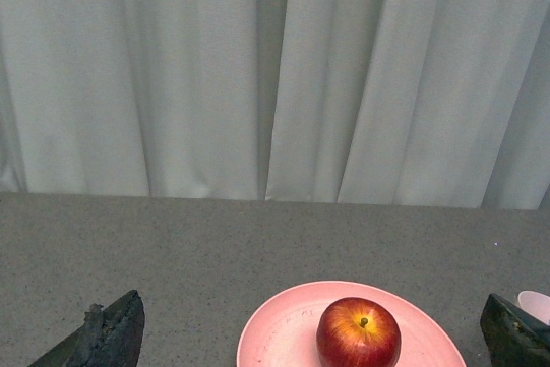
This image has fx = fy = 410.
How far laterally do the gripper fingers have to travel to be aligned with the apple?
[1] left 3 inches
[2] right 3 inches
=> 2
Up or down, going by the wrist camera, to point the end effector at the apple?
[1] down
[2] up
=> 1
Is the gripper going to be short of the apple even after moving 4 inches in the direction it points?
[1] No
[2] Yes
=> 2
